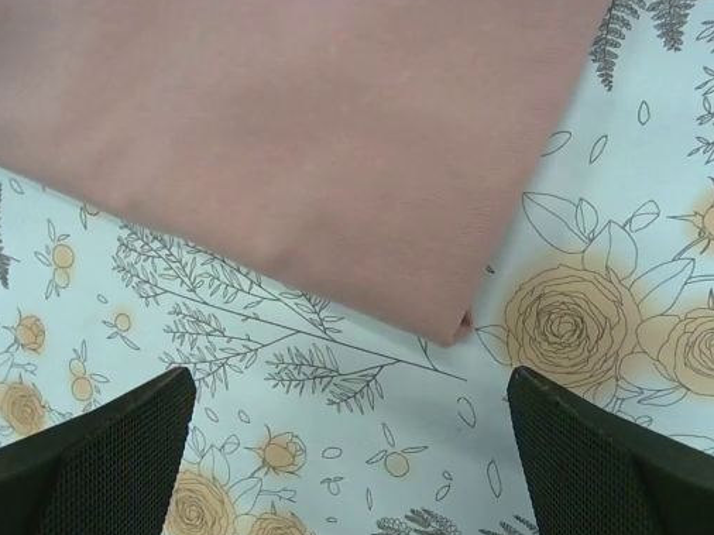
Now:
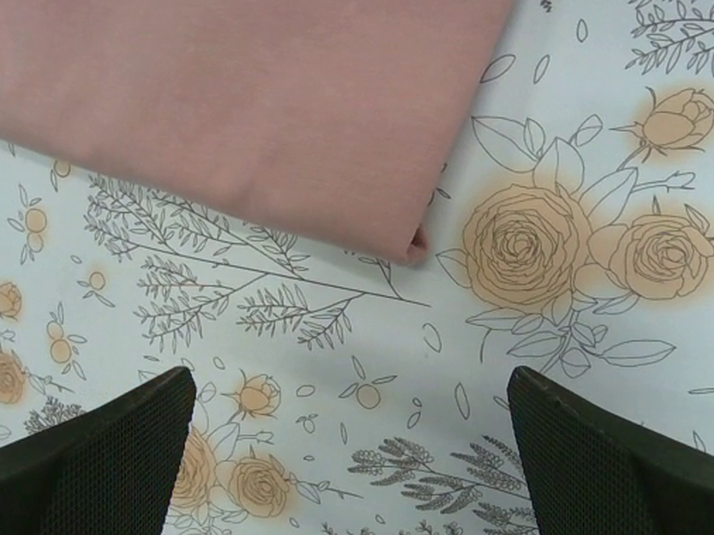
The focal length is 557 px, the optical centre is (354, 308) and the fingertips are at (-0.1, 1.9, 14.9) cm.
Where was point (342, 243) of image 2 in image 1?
[385, 318]
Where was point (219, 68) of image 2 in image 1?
[263, 130]
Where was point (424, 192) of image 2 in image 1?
[473, 276]
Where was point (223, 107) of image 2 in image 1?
[265, 171]
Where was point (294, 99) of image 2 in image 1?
[340, 168]
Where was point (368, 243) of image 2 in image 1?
[413, 322]
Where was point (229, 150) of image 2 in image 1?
[269, 213]
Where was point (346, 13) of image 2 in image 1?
[399, 83]
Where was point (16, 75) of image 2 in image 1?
[52, 122]
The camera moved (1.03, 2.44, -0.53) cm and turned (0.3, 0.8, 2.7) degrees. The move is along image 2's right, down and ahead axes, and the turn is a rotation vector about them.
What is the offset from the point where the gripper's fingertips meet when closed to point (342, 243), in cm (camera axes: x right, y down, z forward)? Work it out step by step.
Same point in image 1: (385, 318)
Lens distortion: small
With the camera's turn undone = (385, 318) rotated by (-0.3, -0.8, -2.7) degrees = (378, 320)
Disparity in y = 320 - 243 = 77 px
Pixels from centre = 320 - 308 = 12 px
Depth = (focal length * move down - pixels from centre * move ahead) / disparity = (557 * 2.44 - 12 * (-0.53)) / 77 = (1359.08 - (-6.36)) / 77 = 1365.44 / 77 = 17.7 cm
Right of the camera = (x - centre x) * depth / focal length = (342 - 354) * 17.7 / 557 = -0.4 cm
Down from the camera = (y - centre y) * depth / focal length = (243 - 308) * 17.7 / 557 = -2.1 cm
Offset = (right, down, depth) - fingertips = (-0.4, -2.1, 17.7) - (-0.1, 1.9, 14.9) = (-0.3, -4.0, 2.8) cm
Between the fingers? no
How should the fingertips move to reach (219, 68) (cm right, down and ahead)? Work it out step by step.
Same point in image 1: (263, 130)
Lens distortion: small
With the camera's turn undone = (263, 130) rotated by (-0.3, -0.8, -2.7) degrees = (247, 137)
Disparity in y = 137 - 68 = 69 px
Pixels from centre = 137 - 308 = -171 px
Depth = (focal length * move down - pixels from centre * move ahead) / disparity = (557 * 2.44 - (-171) * (-0.53)) / 69 = (1359.08 - 90.63) / 69 = 1268.45 / 69 = 18.4 cm
Right of the camera = (x - centre x) * depth / focal length = (219 - 354) * 18.4 / 557 = -4.5 cm
Down from the camera = (y - centre y) * depth / focal length = (68 - 308) * 18.4 / 557 = -7.9 cm
Offset = (right, down, depth) - fingertips = (-4.5, -7.9, 18.4) - (-0.1, 1.9, 14.9) = (-4.4, -9.8, 3.5) cm
Between the fingers? no
